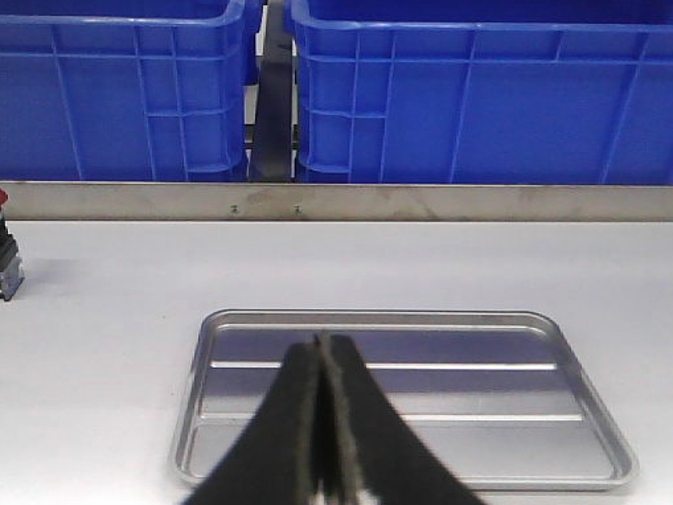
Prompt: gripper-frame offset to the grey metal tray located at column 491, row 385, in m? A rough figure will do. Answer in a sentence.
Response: Go 0.10 metres to the right, 0.16 metres down and 0.23 metres forward.

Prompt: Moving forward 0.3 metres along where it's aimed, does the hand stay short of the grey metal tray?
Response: No.

